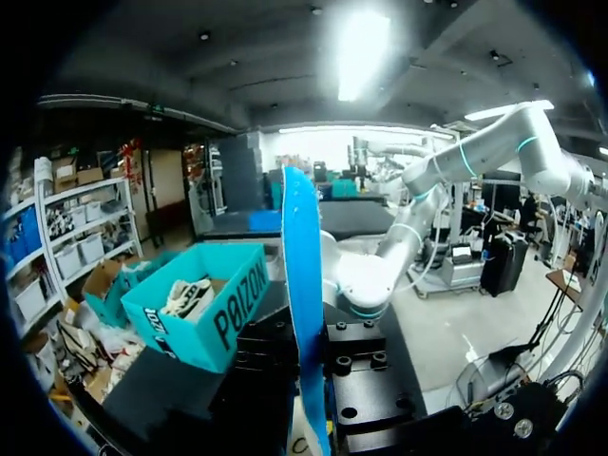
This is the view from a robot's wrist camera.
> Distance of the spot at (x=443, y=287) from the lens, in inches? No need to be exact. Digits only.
61
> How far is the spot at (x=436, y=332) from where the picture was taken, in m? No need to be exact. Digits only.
1.15
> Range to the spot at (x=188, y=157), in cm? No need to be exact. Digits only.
327
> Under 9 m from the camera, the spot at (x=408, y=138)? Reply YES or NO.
YES
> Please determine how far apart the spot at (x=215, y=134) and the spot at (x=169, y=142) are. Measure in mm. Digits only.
1250
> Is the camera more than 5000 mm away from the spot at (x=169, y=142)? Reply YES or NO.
NO
